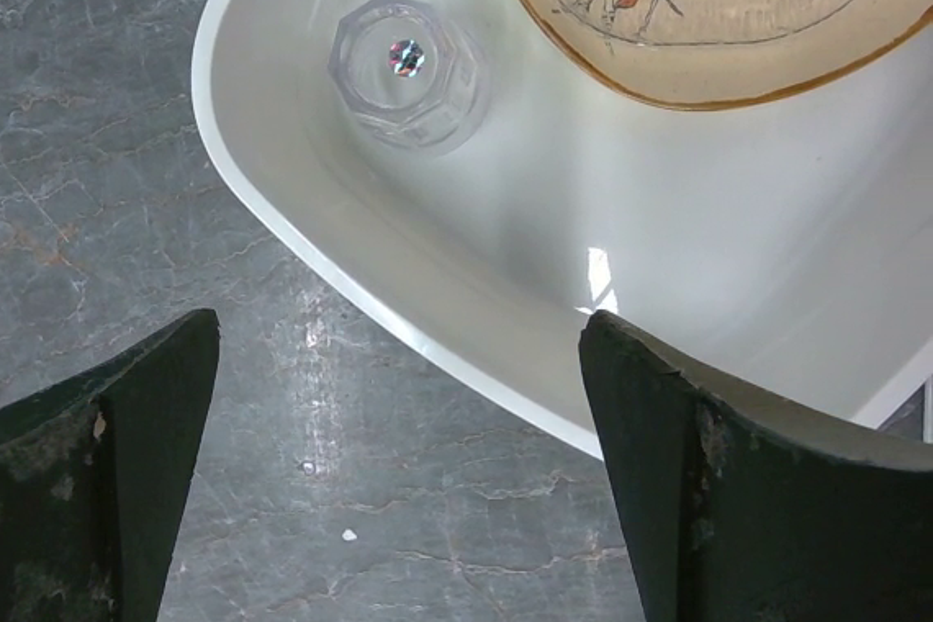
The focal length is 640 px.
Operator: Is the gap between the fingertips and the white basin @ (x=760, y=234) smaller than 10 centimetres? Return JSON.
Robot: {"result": false}
